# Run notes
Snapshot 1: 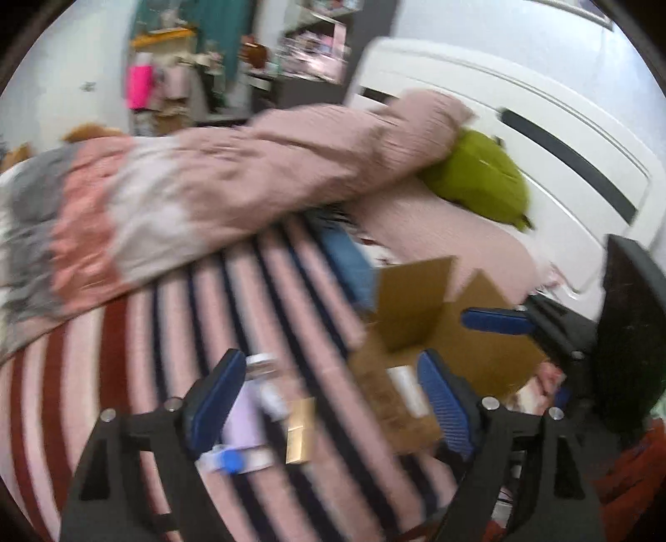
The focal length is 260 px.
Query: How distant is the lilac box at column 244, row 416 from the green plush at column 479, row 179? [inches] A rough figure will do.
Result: 27
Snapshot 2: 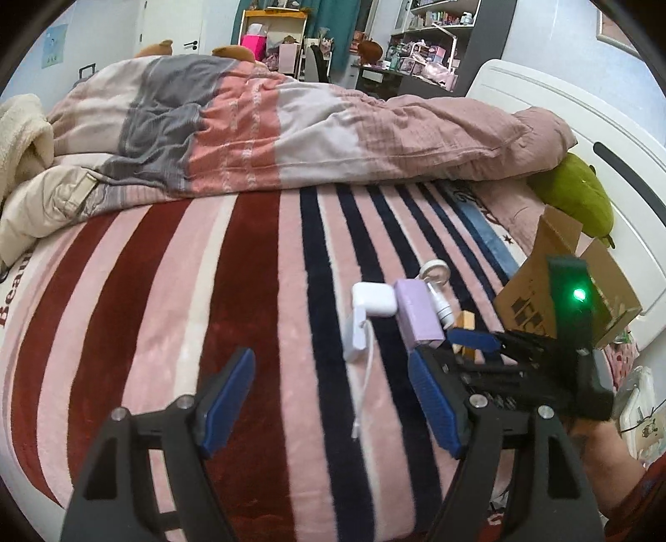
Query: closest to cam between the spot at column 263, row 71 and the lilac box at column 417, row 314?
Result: lilac box at column 417, row 314
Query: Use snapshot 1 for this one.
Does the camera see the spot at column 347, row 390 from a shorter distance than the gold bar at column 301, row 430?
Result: no
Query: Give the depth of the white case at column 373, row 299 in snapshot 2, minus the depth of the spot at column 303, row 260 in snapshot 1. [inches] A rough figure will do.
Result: -8
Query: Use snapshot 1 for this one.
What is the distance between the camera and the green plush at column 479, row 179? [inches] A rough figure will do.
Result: 21
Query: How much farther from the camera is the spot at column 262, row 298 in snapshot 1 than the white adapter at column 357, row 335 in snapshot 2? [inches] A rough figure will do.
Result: 7
